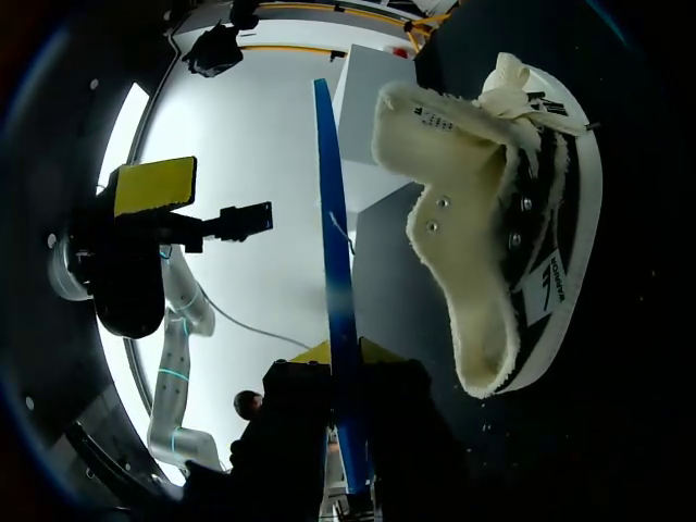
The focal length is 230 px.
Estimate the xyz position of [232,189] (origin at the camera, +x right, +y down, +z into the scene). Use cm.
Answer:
(-83.9, -49.3, 146.6)

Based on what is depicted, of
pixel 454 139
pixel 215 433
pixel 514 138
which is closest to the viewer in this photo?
pixel 514 138

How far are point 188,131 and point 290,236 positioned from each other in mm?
1287

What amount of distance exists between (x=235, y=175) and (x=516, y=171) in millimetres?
1736

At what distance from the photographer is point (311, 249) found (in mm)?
1617

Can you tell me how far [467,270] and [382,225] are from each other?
1.212 ft

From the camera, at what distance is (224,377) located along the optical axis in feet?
4.899

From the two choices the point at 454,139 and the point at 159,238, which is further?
the point at 159,238

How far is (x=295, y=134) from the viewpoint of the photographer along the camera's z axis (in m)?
1.491

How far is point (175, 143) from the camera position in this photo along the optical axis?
131.9 cm

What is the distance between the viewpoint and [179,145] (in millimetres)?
1330

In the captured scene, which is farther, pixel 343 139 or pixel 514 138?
pixel 343 139

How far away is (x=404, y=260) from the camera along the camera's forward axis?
38.6 centimetres

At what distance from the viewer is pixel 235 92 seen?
135.2cm

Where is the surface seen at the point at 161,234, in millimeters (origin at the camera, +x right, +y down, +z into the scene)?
(-151, -19, 141)

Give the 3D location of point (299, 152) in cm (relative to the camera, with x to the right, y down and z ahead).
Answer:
(-34.9, -76.0, 151.7)

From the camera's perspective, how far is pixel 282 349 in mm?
1639

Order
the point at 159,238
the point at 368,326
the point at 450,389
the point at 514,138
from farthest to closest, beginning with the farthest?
the point at 368,326, the point at 450,389, the point at 159,238, the point at 514,138

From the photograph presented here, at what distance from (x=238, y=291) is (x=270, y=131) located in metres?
1.220

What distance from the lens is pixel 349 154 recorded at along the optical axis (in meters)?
0.321

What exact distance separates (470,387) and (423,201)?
0.463ft

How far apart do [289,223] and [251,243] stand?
0.311 m

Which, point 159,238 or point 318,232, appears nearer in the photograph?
point 159,238
